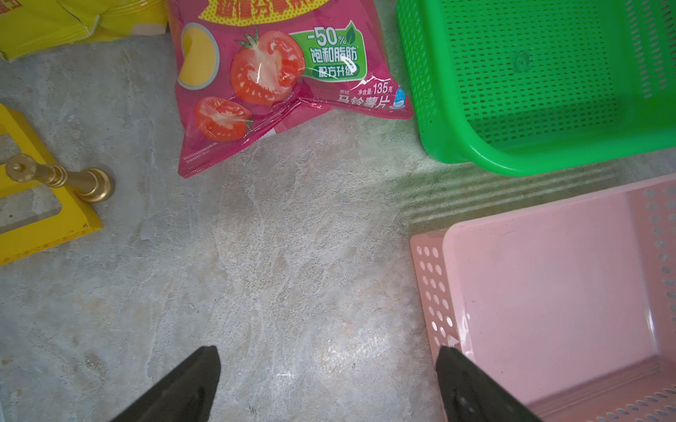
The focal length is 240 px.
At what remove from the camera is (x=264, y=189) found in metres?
0.246

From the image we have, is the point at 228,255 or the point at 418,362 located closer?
the point at 228,255

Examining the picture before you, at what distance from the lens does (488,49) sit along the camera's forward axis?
0.293 m

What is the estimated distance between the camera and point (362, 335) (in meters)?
0.252

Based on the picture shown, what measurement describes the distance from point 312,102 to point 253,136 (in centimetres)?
5.8

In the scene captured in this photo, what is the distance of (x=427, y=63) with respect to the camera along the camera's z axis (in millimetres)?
223

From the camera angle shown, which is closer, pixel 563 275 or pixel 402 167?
pixel 402 167

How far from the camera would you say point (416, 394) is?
0.843 ft

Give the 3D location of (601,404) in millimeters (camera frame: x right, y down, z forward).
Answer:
(295, 186, 254)

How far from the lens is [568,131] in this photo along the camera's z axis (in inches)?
11.98

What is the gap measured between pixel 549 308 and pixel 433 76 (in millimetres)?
296

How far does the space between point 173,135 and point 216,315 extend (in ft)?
0.566

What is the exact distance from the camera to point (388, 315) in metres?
0.257

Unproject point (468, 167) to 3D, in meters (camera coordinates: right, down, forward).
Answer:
(0.166, -0.058, 0.281)

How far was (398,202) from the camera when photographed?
10.47 inches

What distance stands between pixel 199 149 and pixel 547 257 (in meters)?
0.397

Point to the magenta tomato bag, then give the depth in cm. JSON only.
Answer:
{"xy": [270, 83], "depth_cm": 17.0}

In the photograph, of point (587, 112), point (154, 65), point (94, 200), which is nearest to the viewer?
point (94, 200)
